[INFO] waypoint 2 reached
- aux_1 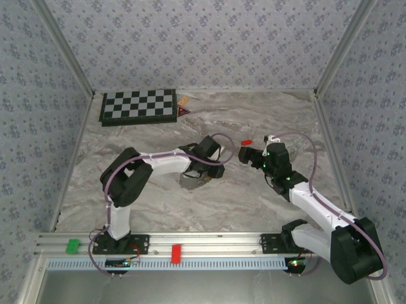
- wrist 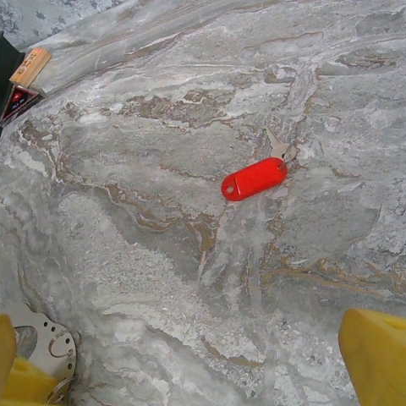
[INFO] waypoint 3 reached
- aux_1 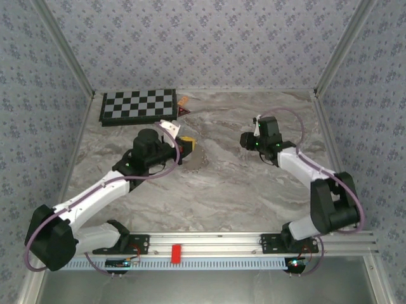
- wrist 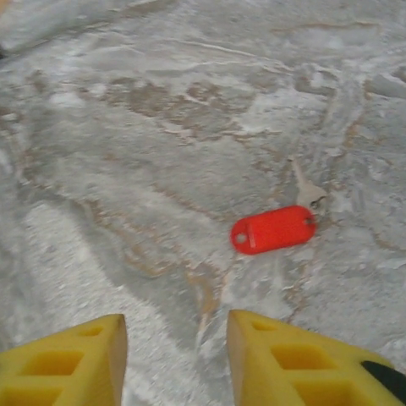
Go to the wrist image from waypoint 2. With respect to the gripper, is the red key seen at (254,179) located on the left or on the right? right
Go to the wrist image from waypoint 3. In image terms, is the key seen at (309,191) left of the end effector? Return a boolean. false
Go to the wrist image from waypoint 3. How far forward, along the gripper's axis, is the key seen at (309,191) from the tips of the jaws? 108 millimetres
